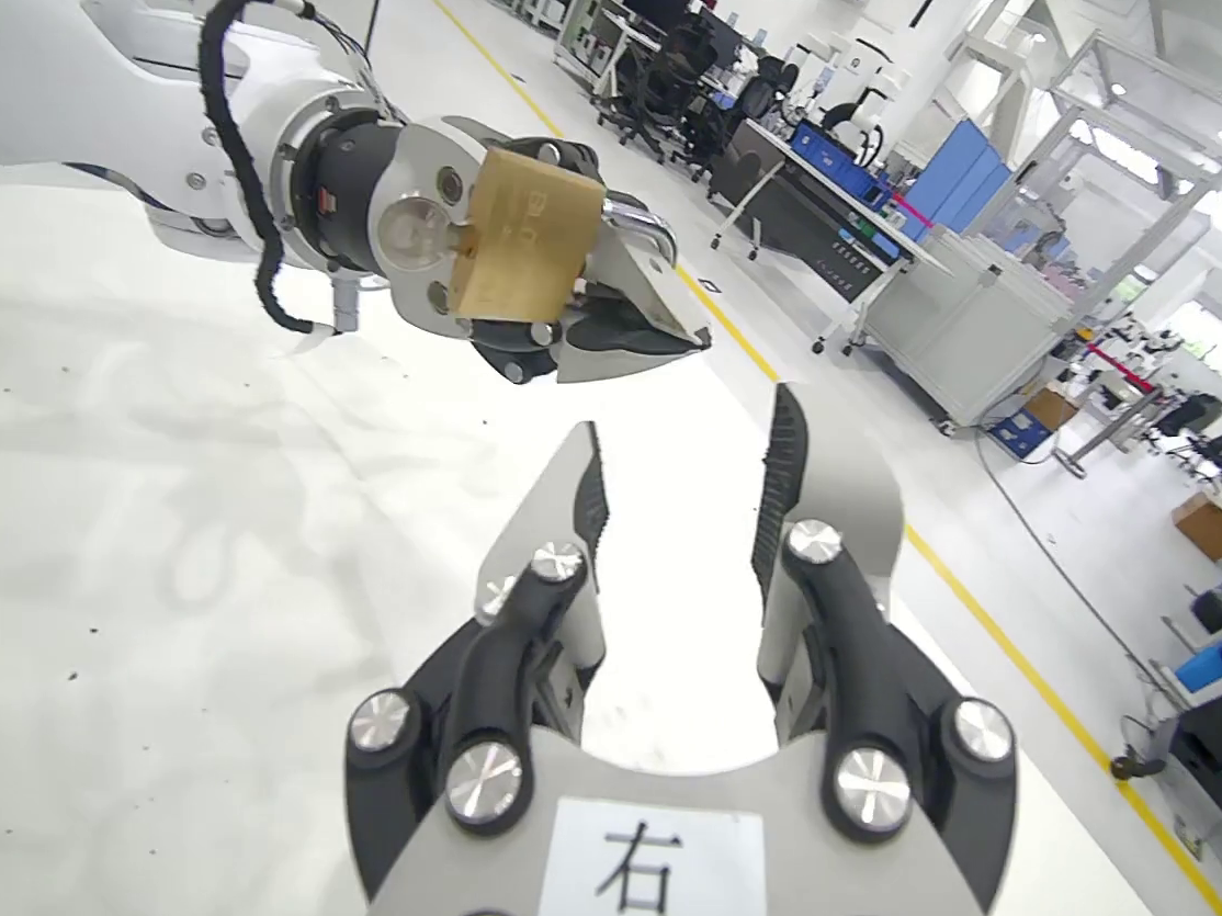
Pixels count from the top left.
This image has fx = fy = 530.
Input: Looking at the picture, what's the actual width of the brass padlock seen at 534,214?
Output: 1.5 in
